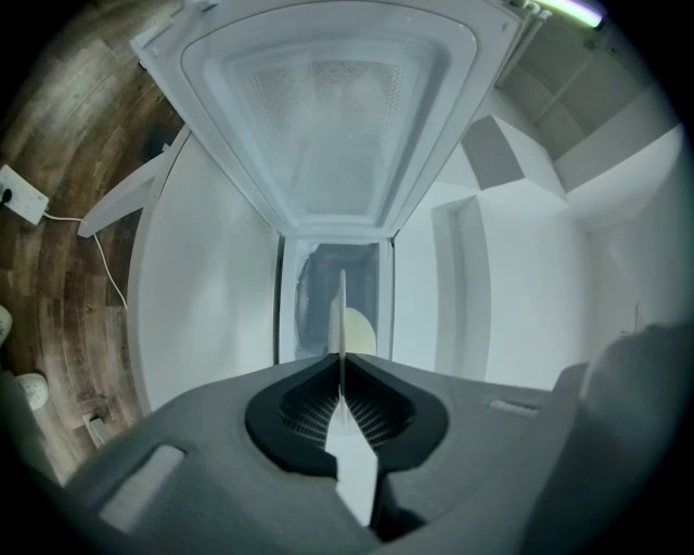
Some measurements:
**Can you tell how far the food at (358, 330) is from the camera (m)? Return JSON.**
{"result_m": 0.147}

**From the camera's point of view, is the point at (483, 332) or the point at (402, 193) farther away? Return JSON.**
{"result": "point at (483, 332)"}

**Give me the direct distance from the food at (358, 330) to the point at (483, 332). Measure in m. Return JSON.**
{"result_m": 0.705}

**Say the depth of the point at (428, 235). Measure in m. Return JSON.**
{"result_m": 0.711}

